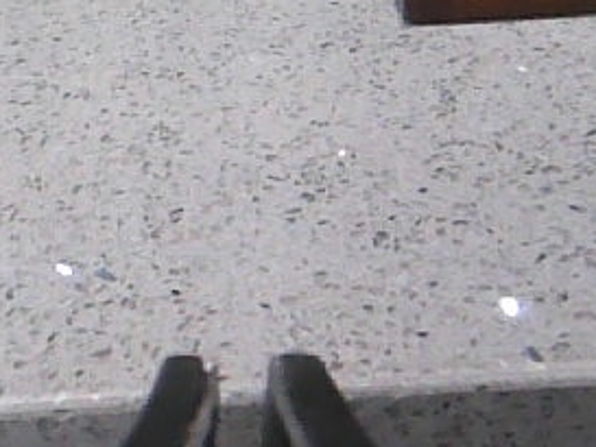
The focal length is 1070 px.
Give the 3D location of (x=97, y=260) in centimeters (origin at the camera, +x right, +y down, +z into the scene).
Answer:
(-3.9, 0.7, 21.0)

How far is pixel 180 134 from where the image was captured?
0.242 m

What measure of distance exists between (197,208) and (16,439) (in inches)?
2.37

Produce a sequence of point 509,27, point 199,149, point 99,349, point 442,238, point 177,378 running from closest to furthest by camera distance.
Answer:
point 177,378 < point 99,349 < point 442,238 < point 199,149 < point 509,27

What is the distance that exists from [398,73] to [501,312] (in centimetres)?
8.2

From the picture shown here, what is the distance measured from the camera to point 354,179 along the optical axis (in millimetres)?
227

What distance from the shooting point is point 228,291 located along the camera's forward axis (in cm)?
20.2

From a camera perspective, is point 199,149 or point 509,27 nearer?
point 199,149

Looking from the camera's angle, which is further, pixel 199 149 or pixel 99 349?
pixel 199 149

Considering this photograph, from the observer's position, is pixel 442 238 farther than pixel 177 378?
Yes

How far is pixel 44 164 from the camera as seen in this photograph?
234 millimetres

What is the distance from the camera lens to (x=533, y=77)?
25.4cm

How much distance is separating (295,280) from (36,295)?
0.049m

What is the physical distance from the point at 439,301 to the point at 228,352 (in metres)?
0.040

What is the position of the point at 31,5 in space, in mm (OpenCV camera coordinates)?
(-74, -61, 292)

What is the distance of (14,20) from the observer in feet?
0.938

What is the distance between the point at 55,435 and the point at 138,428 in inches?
3.71

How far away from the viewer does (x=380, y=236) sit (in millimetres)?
213

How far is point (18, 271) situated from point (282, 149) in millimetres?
63

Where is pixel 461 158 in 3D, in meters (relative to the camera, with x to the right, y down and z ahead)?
(0.035, -0.014, 0.232)

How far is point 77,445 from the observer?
186mm

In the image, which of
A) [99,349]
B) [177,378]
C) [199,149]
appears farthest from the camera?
[199,149]

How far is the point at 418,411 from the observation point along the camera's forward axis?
185 millimetres
